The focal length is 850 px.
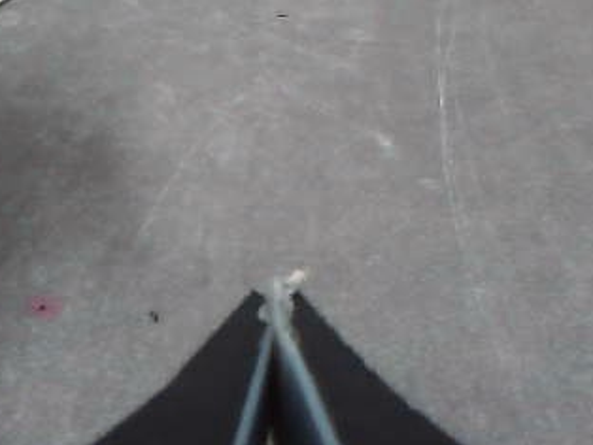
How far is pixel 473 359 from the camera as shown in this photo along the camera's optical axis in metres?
0.294

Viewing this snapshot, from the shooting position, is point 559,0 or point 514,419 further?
point 559,0

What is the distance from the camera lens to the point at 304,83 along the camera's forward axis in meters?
0.426

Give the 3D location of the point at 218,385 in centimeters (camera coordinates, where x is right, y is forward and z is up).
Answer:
(-0.9, 9.8, -1.8)

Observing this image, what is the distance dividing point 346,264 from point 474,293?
4.8cm

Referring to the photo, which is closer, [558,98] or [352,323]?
[352,323]

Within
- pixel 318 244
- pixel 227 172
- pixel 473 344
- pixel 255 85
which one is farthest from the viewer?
pixel 255 85

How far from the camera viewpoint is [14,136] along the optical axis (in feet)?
1.195

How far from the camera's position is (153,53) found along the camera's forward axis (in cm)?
43.4

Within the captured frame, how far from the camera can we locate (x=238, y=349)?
0.107 metres

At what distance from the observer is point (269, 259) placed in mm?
322

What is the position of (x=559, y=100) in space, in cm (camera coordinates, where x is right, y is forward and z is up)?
(13.6, 43.8, 6.3)

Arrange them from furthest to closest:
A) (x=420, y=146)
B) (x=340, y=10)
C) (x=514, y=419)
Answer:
(x=340, y=10)
(x=420, y=146)
(x=514, y=419)

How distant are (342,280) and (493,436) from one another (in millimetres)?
78

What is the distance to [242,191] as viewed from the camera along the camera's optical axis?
1.155ft

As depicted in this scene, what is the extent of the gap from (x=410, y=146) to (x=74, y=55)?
0.175 metres

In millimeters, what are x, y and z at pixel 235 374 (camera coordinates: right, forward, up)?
(-7, 101, -18)

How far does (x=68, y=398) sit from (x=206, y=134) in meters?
0.153

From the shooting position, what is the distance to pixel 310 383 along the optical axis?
0.100m

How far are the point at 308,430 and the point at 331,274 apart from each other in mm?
222

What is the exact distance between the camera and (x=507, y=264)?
334mm

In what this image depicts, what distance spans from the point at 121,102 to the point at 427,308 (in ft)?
0.582

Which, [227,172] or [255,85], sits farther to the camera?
[255,85]
